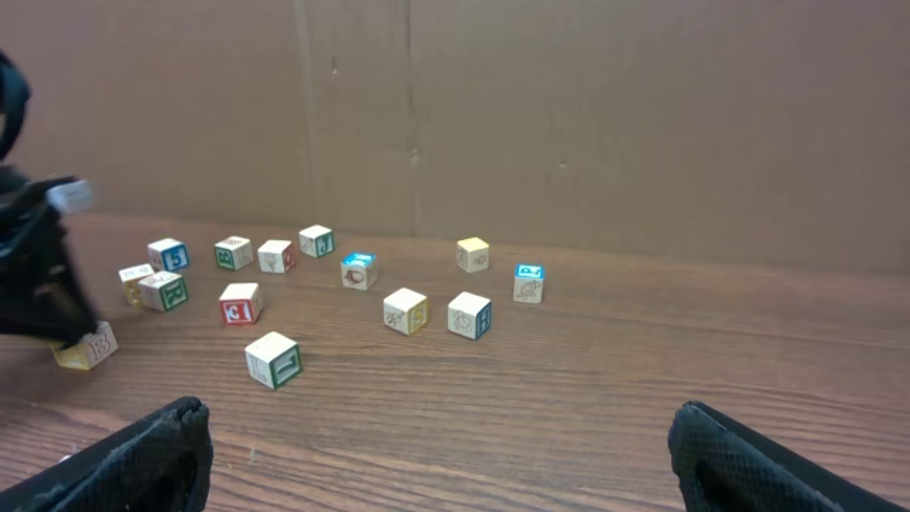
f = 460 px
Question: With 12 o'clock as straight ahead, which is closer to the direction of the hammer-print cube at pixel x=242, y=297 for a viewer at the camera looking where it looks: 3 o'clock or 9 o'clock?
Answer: 9 o'clock

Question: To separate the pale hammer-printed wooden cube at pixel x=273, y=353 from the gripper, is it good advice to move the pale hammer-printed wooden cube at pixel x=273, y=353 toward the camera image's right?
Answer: No

